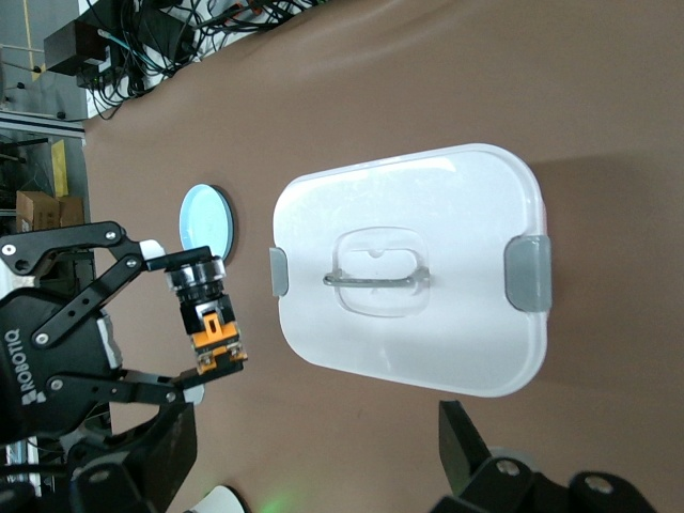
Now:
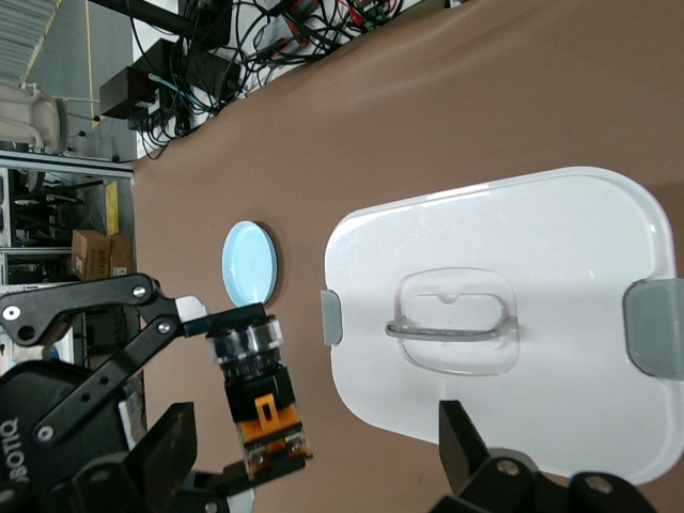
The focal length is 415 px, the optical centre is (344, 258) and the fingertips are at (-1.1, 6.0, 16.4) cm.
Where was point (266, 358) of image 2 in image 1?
[212, 287]
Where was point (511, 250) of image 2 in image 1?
[425, 212]
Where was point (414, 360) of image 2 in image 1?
[347, 306]
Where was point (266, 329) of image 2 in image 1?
[212, 265]
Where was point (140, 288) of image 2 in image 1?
[111, 232]
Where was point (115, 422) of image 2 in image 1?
[95, 333]
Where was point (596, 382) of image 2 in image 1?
[483, 317]
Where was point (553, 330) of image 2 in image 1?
[454, 277]
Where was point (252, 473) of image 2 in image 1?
[202, 371]
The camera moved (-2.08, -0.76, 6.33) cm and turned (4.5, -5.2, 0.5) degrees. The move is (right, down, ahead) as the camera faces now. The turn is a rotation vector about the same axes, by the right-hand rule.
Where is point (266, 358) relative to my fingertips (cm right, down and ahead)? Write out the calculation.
Same point in image 1: (212, 287)
Lens distortion: small
Corrected for the turn = (212, 287) rotated by (-4.5, 5.2, -0.5) degrees = (252, 320)
Shift in y = 320 - 358 = -38 px
Pixels from centre = 320 - 258 = 62 px
Depth = (focal length * move down - pixels from centre * move ahead) / shift = (415 * (-0.76) - 62 * 6.33) / (-38) = (-315.4 - 392.46) / (-38) = -707.86 / (-38) = 18.6 cm
Right of the camera = (x - centre x) * depth / focal length = (266 - 344) * 18.6 / 415 = -3.5 cm
Down from the camera = (y - centre y) * depth / focal length = (358 - 258) * 18.6 / 415 = 4.5 cm
Offset = (right, down, depth) - fingertips = (-3.5, 4.5, 18.6) - (-1.1, 6.0, 16.4) = (-2.4, -1.5, 2.2) cm
Between the fingers? no
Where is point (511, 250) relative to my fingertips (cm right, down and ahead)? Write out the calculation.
Same point in image 1: (425, 212)
Lens distortion: small
Corrected for the turn = (425, 212) rotated by (-4.5, 5.2, -0.5) degrees = (464, 243)
Shift in x = 464 - 511 = -47 px
Pixels from centre = 464 - 344 = 120 px
Depth = (focal length * move right - pixels from centre * move ahead) / shift = (415 * (-2.08) - 120 * 6.33) / (-47) = (-863.2 - 759.6) / (-47) = -1622.8 / (-47) = 34.5 cm
Right of the camera = (x - centre x) * depth / focal length = (511 - 344) * 34.5 / 415 = 13.9 cm
Down from the camera = (y - centre y) * depth / focal length = (250 - 258) * 34.5 / 415 = -0.7 cm
Offset = (right, down, depth) - fingertips = (13.9, -0.7, 34.5) - (-1.1, 6.0, 16.4) = (15.0, -6.7, 18.1) cm
Between the fingers? no
